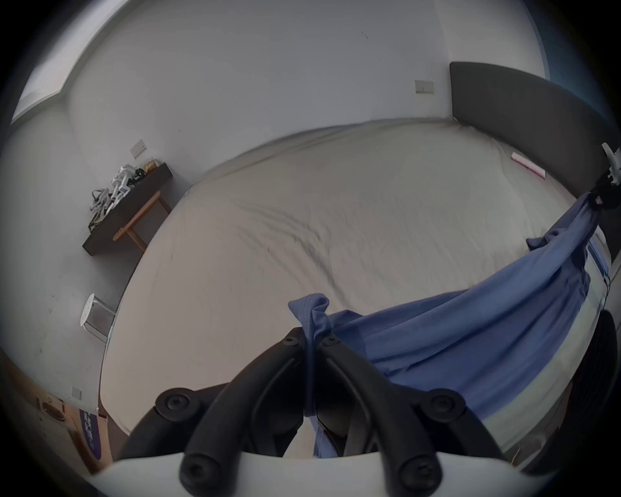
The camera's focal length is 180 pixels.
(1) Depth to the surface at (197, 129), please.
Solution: about 933 millimeters
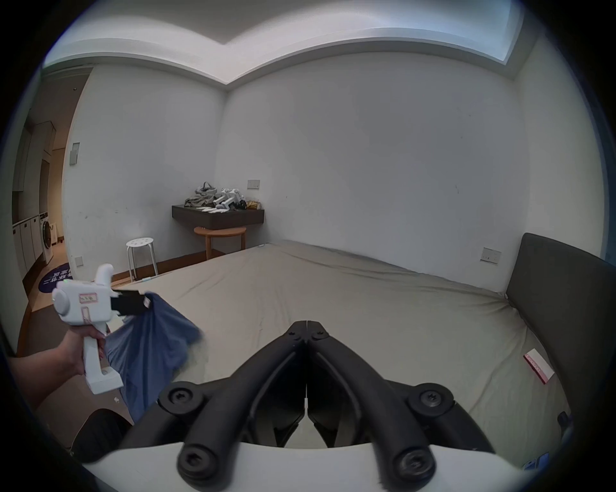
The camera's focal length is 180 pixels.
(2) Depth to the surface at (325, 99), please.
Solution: about 1233 millimeters
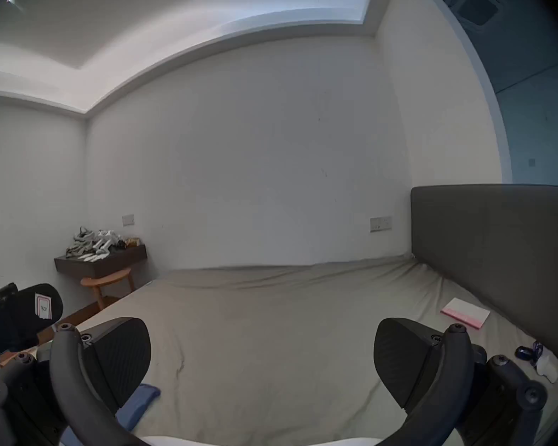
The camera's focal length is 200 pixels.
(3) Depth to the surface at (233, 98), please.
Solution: about 1345 millimeters
